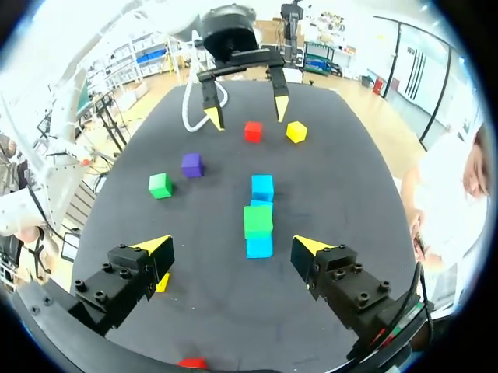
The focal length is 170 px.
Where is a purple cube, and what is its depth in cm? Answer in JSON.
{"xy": [192, 166], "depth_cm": 26.3}
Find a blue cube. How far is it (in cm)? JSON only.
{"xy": [261, 182], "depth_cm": 23.6}
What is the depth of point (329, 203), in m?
0.24
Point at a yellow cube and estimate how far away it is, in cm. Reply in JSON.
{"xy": [296, 132], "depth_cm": 31.0}
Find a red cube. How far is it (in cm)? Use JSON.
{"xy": [253, 131], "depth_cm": 31.2}
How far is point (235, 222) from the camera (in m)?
0.23
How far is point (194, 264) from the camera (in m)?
0.20
